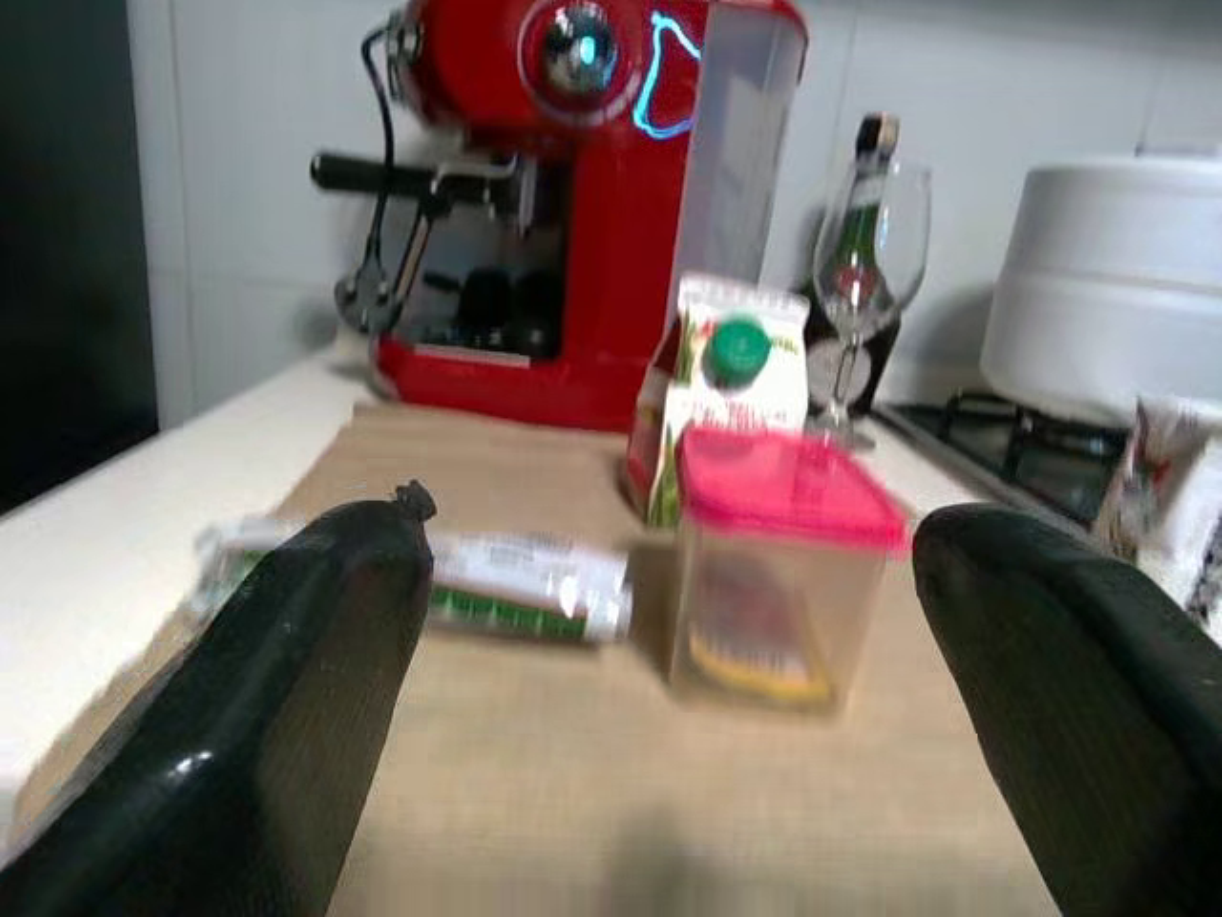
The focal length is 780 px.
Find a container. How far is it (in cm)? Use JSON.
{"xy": [791, 533], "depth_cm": 19.4}
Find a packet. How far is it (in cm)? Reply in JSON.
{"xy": [728, 367], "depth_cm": 32.6}
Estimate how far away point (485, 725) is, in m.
0.200
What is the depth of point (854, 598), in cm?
19.8
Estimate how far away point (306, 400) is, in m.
0.483
